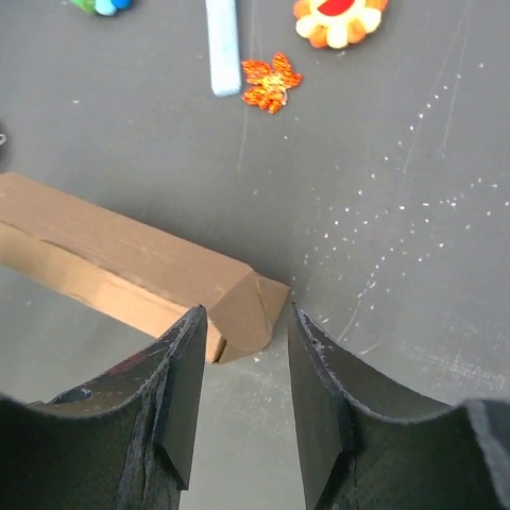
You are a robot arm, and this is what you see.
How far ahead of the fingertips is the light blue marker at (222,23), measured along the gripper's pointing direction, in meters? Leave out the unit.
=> 0.274
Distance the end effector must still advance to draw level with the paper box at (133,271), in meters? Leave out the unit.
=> 0.040
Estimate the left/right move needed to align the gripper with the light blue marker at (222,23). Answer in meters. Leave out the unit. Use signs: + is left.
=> +0.023
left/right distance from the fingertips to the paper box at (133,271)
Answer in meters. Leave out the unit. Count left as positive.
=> +0.054
